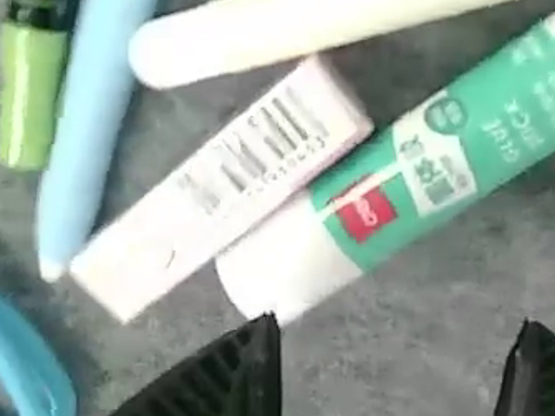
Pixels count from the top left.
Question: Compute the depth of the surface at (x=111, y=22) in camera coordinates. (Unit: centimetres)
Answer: 12.7

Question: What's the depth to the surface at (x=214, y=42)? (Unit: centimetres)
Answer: 12.6

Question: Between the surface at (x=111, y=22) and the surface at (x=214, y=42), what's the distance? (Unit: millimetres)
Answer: 17

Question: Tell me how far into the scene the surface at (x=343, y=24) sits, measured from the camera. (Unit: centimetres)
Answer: 12.4

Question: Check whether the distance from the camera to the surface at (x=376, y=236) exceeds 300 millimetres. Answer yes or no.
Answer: No.

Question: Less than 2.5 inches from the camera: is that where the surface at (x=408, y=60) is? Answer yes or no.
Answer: No.

